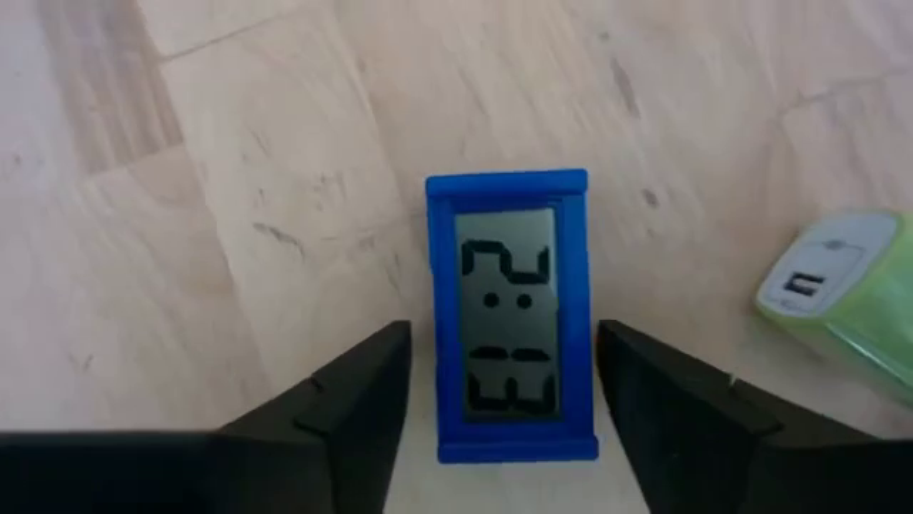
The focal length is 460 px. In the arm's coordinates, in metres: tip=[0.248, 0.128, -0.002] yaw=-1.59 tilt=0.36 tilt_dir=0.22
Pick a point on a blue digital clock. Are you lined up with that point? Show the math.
Blue digital clock: pixel (507, 314)
Going straight down, the gripper lands at: (503, 335)
Offset right in the image ≈ 0.001 m
Offset up in the image ≈ 0.007 m
Image right, in the arm's axes = (cos(yaw), sin(yaw)) = (cos(-1.59), sin(-1.59)) = (-0.019, -1.000)
Image up, in the arm's axes = (-sin(yaw), cos(yaw)) = (1.000, -0.019)
Move = offset right · image right + offset up · image up = 0.001 · (-0.019, -1.000) + 0.007 · (1.000, -0.019) = (0.007, -0.001) m
Target = tip + move = (0.248, 0.128) + (0.007, -0.001) = (0.255, 0.127) m
Length of the move = √(0.007² + (-0.001)²) = 0.007 m
Lined up (within 0.02 m)? 0.007 < 0.02, so yes
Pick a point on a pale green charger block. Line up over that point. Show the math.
Pale green charger block: pixel (840, 293)
Going straight down, the gripper lands at: (503, 335)
Offset right in the image ≈ 0.065 m
Offset up in the image ≈ 0.012 m
Image right, in the arm's axes = (cos(yaw), sin(yaw)) = (cos(-1.59), sin(-1.59)) = (-0.019, -1.000)
Image up, in the arm's axes = (-sin(yaw), cos(yaw)) = (1.000, -0.019)
Move = offset right · image right + offset up · image up = 0.065 · (-0.019, -1.000) + 0.012 · (1.000, -0.019) = (0.011, -0.065) m
Target = tip + move = (0.248, 0.128) + (0.011, -0.065) = (0.259, 0.063) m
Length of the move = √(0.011² + (-0.065)²) = 0.066 m
Lined up to begin with (within 0.02 m)? 0.066 ≥ 0.02, so no
